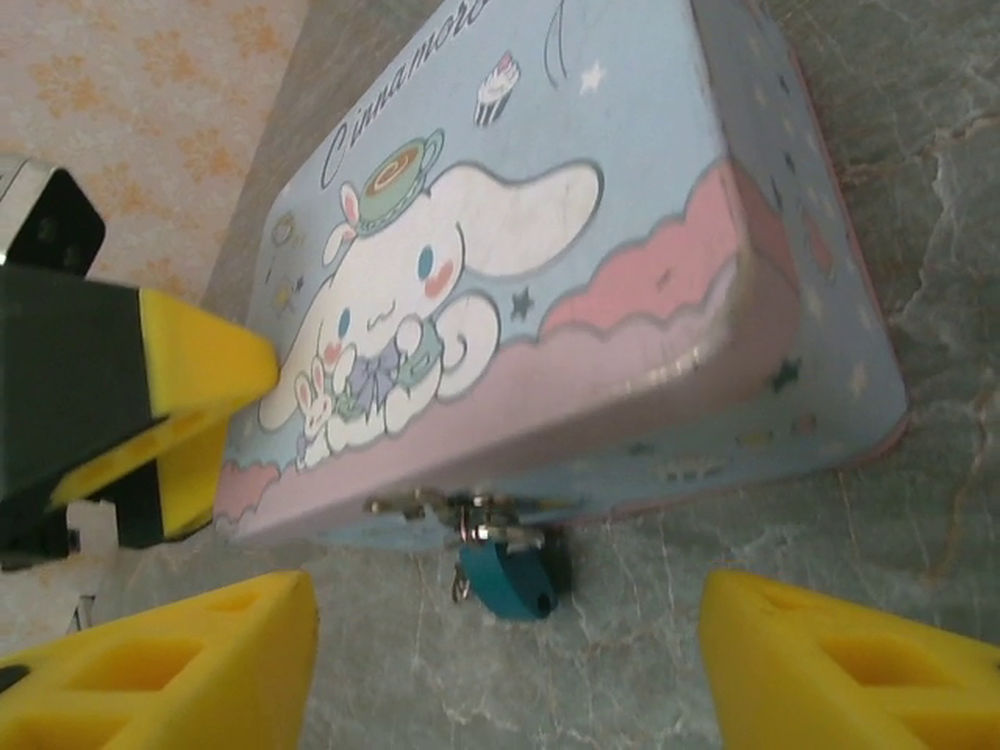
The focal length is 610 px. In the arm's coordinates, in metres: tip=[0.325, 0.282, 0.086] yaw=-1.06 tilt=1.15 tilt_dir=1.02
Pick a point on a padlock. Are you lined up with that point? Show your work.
Padlock: at (508, 575)
Going straight down, the gripper lands at: (508, 599)
Offset right in the picture: about -0.046 m
Offset up in the picture: about 0.013 m
Picture right, in the arm's axes = (cos(yaw), sin(yaw)) = (cos(-1.06), sin(-1.06)) = (0.489, -0.872)
Picture up, in the arm's axes = (-sin(yaw), cos(yaw)) = (0.872, 0.489)
Move = offset right * picture right + offset up * picture up = -0.046 * (0.489, -0.872) + 0.013 * (0.872, 0.489) = (-0.011, 0.046) m
Goal = tip + move = (0.325, 0.282) + (-0.011, 0.046) = (0.314, 0.328) m
Length of the move = sqrt((-0.011)^2 + 0.046^2) = 0.047 m
Lined up (within 0.02 m)? 0.047 >= 0.02, so no
